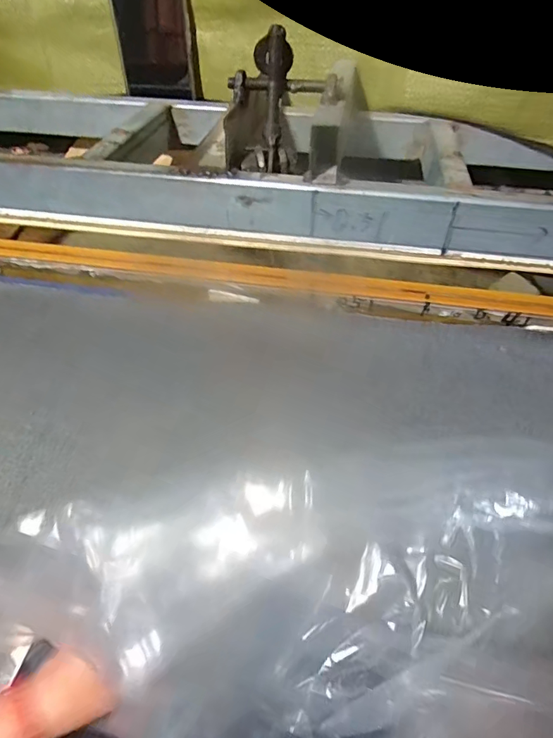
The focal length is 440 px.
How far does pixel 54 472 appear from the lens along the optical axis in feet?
1.177

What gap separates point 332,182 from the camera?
0.321 meters

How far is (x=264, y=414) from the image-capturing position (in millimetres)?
376

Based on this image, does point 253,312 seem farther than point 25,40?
No

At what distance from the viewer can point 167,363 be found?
15.75 inches

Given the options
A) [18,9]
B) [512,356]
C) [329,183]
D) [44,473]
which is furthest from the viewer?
[18,9]

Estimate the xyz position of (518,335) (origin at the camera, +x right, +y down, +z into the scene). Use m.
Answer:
(0.218, -0.030, 0.400)

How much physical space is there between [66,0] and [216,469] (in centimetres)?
50.7

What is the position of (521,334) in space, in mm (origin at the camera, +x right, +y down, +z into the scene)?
(221, -31, 400)

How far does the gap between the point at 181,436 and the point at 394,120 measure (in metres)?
0.368

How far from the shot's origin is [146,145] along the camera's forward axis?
1.385ft

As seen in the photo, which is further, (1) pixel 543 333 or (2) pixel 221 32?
(2) pixel 221 32

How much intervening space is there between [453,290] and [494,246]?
61 mm

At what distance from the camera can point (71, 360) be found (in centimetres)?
41.0

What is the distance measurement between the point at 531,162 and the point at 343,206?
0.261 m

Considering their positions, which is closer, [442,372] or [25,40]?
[442,372]

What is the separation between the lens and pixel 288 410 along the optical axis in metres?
0.377

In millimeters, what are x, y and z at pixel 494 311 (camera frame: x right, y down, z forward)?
(189, -50, 386)

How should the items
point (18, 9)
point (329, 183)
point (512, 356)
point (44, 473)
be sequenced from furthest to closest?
1. point (18, 9)
2. point (512, 356)
3. point (44, 473)
4. point (329, 183)

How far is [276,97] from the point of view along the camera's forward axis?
1.081 ft

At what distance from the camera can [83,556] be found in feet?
1.060

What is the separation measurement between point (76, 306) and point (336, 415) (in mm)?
274

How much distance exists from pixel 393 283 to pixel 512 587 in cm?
24.8
